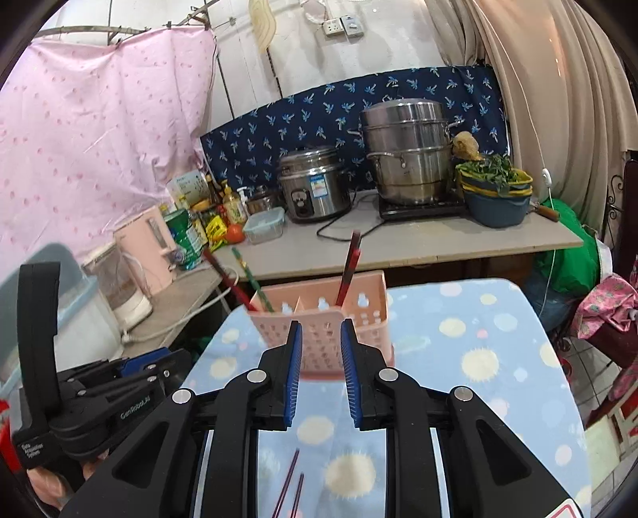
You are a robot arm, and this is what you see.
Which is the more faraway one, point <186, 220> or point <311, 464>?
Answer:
point <186, 220>
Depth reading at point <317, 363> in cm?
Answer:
34.5 centimeters
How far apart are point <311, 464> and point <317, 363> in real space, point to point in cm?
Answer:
15.1 centimeters
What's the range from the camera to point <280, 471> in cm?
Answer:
23.6 centimeters
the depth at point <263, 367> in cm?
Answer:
8.8 centimeters
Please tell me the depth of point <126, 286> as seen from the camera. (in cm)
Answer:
62.6 centimeters
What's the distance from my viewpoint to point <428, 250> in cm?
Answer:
55.3 centimeters
